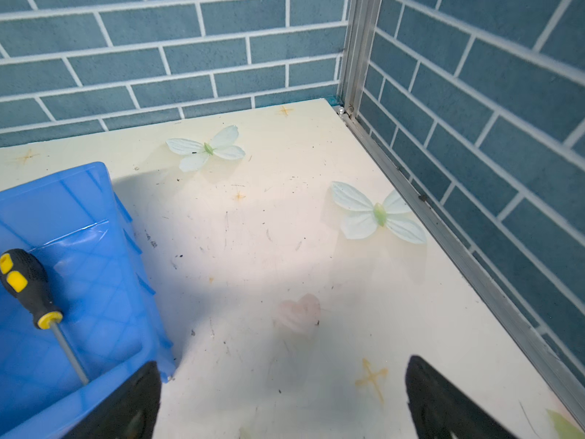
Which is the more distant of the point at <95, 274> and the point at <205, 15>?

point at <205, 15>

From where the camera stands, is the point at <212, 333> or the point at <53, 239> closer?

point at <212, 333>

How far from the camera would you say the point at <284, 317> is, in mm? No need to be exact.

206

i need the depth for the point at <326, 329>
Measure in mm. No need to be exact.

202

